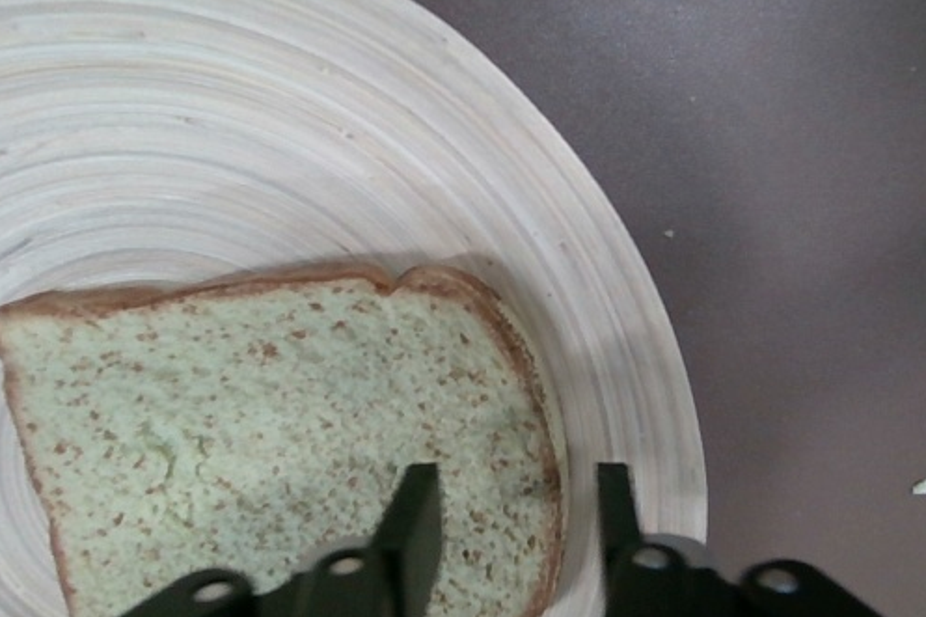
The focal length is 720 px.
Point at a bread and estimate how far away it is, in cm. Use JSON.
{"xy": [235, 424], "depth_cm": 18.5}
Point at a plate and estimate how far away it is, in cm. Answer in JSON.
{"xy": [202, 101], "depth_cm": 17.6}
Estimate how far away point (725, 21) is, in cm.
19.7
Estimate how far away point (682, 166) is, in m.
0.202
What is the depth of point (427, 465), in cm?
15.9
